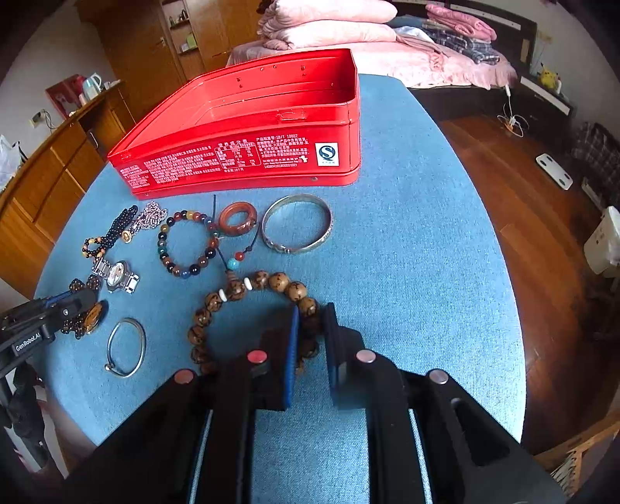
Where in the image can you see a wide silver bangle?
[297,223]

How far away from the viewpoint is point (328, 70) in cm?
26.5

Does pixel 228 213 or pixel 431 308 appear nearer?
pixel 431 308

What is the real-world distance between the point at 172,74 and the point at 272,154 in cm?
393.4

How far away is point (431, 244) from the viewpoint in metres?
0.140

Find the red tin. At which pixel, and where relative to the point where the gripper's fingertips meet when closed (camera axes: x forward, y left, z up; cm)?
[233,155], offset (3.1, 5.9, 11.0)

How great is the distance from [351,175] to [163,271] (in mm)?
161

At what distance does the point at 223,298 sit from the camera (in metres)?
0.132

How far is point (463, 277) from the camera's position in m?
0.125

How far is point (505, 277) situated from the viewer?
0.120 m

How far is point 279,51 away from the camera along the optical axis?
0.797 meters

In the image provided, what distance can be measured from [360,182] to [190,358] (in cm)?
17.2

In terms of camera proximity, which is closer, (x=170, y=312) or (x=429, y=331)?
(x=429, y=331)

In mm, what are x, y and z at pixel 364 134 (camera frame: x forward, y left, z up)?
(214, -54, 121)

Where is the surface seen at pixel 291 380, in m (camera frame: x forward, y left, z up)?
(0.067, 0.006, -0.039)

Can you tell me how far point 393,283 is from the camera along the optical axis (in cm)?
13.0

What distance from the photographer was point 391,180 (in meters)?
0.174

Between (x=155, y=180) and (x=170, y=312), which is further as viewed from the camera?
(x=155, y=180)

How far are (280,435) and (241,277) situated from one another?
0.097 meters

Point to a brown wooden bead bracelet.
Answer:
[260,281]
